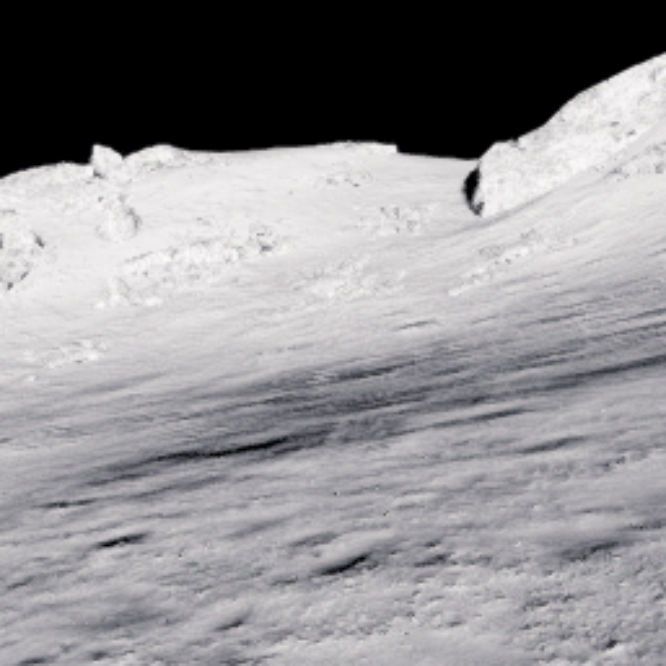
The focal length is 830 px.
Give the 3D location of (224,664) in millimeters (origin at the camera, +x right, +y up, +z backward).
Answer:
(-873, -2709, -6412)

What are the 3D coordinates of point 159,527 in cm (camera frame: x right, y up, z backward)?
(-240, -270, -1105)

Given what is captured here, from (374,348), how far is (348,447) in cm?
1669

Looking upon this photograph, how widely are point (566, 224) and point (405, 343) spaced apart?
16.7 metres

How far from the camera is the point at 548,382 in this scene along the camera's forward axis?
17.2 m

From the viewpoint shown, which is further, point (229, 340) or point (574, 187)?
point (574, 187)

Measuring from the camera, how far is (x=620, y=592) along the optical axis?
6.41m

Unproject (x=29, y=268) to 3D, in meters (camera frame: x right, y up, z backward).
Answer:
(-19.65, 4.19, -52.37)

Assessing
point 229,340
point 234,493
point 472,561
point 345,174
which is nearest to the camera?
point 472,561

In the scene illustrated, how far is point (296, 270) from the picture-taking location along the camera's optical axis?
47.6 metres

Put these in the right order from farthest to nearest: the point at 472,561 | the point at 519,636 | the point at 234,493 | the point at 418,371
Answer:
the point at 418,371
the point at 234,493
the point at 472,561
the point at 519,636

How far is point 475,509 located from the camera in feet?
30.2

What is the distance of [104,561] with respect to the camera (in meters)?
10.1

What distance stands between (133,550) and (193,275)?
39587 millimetres

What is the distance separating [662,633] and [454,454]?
6357mm

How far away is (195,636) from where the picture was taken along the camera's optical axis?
711 centimetres

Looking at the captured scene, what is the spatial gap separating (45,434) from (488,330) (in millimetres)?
15136

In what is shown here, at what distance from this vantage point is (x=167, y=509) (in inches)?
474

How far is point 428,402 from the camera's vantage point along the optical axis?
17160 mm

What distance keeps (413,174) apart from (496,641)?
58568 mm

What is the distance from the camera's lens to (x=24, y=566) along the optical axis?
1062 centimetres

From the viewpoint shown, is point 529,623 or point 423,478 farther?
point 423,478
